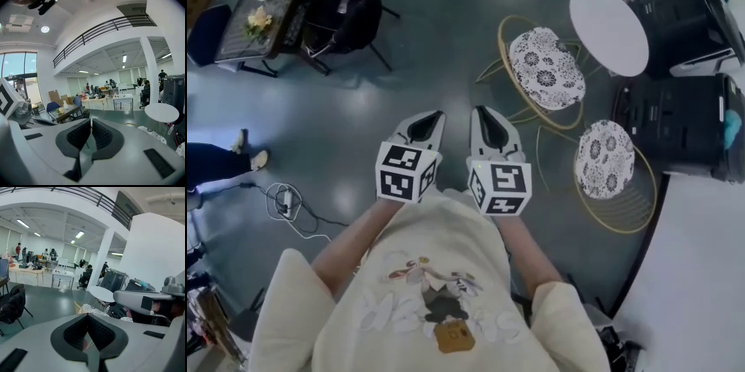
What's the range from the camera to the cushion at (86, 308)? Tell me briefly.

The distance from the camera to the cushion at (86, 308) is 0.83 m.

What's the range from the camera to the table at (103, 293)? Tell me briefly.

The distance from the camera to the table at (103, 293) is 1.03 m.

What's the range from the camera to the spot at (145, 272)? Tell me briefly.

The distance from the camera to the spot at (145, 272) is 1.60 m.

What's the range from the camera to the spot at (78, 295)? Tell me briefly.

The distance from the camera to the spot at (78, 295) is 1.95 m.

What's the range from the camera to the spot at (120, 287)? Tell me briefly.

The distance from the camera to the spot at (120, 287) is 1.80 m.

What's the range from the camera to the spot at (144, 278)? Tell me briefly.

The distance from the camera to the spot at (144, 278) is 1.62 m.

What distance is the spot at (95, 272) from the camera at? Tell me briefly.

The spot at (95, 272) is at a depth of 2.21 m.

